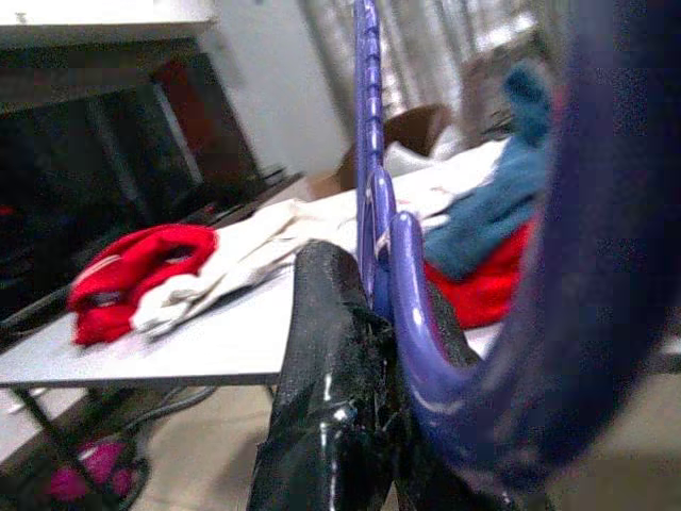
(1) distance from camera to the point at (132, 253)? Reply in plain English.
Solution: Depth: 70.7 cm.
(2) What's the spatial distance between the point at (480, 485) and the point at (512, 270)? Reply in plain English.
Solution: It comes to 28.8 cm.
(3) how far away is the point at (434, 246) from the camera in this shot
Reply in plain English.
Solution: Somewhere near 35.0 cm.
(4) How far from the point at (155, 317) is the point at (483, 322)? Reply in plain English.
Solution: Roughly 44.2 cm.
